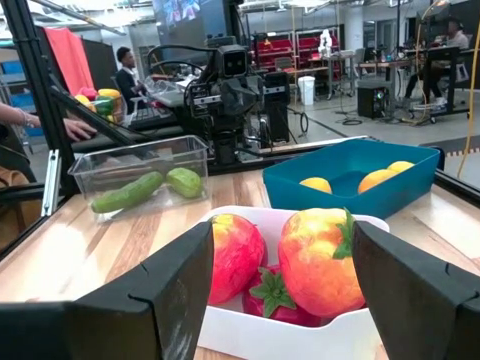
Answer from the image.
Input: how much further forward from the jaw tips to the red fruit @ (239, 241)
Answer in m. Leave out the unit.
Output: 0.169
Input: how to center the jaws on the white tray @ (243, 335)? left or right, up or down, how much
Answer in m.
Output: 0.016 to the left, 0.149 down
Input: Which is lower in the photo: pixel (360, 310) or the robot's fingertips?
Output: pixel (360, 310)
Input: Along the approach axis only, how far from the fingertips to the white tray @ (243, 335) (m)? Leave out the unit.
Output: 0.102
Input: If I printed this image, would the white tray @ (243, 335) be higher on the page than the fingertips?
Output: no
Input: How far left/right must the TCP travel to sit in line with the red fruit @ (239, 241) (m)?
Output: 0.021 to the left
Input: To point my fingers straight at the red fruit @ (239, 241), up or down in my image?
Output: down
